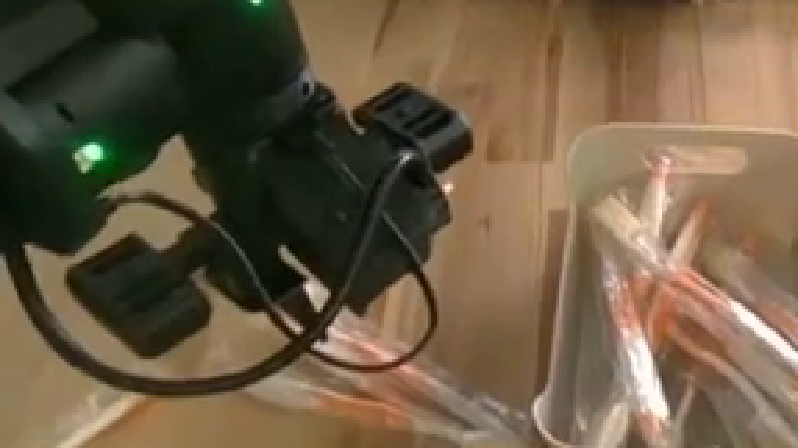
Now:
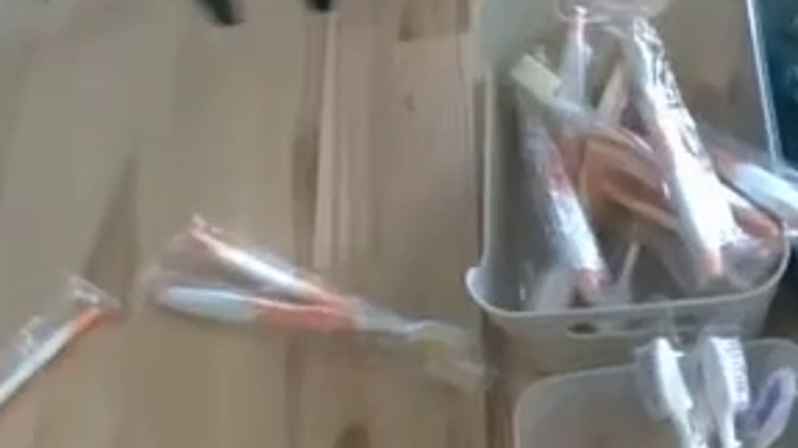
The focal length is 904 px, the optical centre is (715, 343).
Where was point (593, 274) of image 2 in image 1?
[653, 414]
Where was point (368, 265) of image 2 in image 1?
[432, 372]
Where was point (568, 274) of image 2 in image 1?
[628, 411]
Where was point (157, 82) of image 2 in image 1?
hidden
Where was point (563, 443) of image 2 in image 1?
out of view
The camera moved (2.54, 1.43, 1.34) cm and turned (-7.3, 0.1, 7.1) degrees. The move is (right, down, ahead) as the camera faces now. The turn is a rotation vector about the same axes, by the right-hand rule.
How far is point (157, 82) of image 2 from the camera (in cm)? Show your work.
Same point in image 1: hidden, so can't triangulate
Depth: about 52.8 cm
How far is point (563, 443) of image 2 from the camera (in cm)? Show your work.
Same point in image 1: out of view, so can't triangulate
Depth: about 40.3 cm
